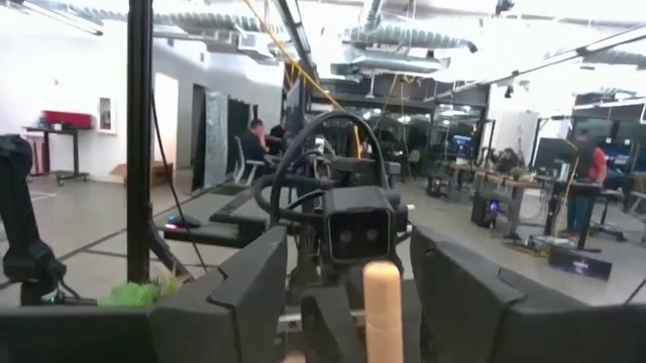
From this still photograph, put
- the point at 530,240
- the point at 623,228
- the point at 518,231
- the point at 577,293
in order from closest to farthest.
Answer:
1. the point at 577,293
2. the point at 530,240
3. the point at 518,231
4. the point at 623,228

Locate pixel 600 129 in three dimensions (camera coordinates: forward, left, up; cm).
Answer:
(502.0, -434.7, 83.4)

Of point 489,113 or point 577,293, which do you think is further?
point 489,113

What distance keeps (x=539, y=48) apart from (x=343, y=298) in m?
5.733

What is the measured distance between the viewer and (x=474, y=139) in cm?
597.5

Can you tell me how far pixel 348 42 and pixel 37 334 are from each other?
5.662 meters

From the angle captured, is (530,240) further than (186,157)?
No

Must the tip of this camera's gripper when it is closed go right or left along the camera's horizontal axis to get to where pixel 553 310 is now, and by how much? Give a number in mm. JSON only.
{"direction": "right", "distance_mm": 30}

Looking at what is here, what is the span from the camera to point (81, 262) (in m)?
2.757

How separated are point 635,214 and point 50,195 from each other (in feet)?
28.147

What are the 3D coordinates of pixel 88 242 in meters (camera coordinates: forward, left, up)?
(3.157, 2.260, -0.578)

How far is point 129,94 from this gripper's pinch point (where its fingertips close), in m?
0.683

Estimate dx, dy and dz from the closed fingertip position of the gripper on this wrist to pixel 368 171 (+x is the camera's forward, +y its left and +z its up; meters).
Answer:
(0.186, -0.033, 0.029)

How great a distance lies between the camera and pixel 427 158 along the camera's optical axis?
6.188 metres

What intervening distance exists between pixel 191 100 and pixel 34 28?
7.690ft

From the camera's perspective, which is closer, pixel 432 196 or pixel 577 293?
pixel 577 293

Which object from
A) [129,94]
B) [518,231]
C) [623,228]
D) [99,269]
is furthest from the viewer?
[623,228]

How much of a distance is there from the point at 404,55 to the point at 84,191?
17.916ft

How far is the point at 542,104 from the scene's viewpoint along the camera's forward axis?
5.411m

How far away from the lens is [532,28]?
4216 mm

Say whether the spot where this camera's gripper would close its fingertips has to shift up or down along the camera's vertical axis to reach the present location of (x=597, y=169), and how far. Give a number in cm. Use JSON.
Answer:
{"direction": "up", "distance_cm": 17.2}

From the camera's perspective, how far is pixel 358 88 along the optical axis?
239.51 inches

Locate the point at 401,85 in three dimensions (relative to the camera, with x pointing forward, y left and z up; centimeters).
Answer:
(610.2, -151.6, 183.6)

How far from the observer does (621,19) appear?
383.1 centimetres

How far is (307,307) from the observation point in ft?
0.682

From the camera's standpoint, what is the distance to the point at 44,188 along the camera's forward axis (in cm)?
482.3

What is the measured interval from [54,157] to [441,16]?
6.212 meters
